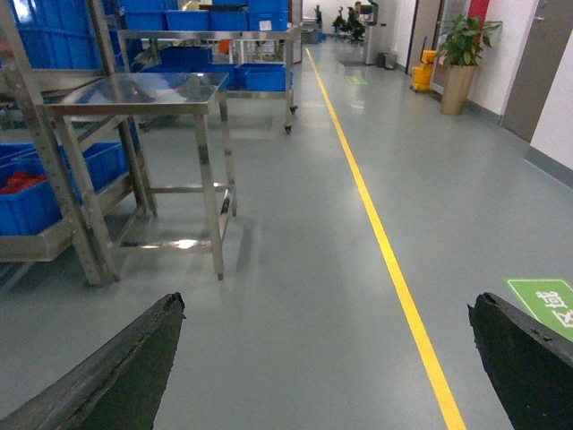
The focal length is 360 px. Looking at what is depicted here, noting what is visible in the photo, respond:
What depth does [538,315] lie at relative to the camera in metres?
1.446

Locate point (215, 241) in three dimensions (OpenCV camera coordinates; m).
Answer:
(-0.324, 0.077, 1.512)

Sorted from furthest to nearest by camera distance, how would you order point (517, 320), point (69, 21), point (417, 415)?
point (69, 21) → point (417, 415) → point (517, 320)

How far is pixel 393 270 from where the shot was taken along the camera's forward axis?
5.521 ft

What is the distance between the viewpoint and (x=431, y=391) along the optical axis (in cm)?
115.9

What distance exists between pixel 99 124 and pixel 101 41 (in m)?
0.444

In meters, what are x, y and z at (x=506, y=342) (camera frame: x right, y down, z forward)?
(0.052, 0.029, 0.087)

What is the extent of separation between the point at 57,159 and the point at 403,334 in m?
1.412

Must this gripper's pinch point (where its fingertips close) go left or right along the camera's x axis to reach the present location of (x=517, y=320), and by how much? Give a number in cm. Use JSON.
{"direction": "right", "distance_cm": 4.6}

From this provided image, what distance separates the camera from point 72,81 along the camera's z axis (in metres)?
1.384

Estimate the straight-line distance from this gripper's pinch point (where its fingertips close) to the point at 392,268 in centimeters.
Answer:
167.9

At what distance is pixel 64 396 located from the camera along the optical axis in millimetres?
63

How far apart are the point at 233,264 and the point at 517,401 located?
168.7 centimetres

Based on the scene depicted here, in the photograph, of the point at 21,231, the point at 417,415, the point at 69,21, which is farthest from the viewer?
the point at 69,21

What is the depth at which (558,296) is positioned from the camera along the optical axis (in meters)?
1.545

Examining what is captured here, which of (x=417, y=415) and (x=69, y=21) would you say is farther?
(x=69, y=21)

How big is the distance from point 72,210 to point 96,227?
4.82 inches

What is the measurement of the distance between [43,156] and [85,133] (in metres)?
0.200

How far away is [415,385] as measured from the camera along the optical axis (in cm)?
117.8

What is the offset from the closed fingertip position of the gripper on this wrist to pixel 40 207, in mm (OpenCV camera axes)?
(-945, -82, 1230)

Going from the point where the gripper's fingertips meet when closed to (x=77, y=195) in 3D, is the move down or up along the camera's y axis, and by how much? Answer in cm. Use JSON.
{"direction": "up", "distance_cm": 13.3}

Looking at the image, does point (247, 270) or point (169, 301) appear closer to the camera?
point (169, 301)

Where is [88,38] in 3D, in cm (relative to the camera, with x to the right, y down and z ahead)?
(-92.9, -84.4, 162.8)

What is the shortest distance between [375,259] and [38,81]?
1.519 m

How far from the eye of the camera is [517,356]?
8.4cm

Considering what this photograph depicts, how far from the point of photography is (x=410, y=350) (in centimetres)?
129.5
